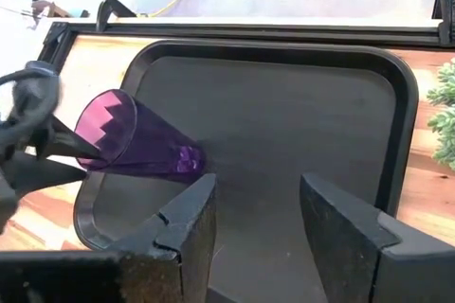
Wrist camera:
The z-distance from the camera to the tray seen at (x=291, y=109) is 41 cm.
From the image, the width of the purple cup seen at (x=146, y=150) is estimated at 8 cm.
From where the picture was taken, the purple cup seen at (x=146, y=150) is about 33 cm away.
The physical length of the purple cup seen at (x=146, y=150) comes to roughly 15 cm.
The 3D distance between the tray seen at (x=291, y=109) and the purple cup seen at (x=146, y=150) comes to 20 cm.
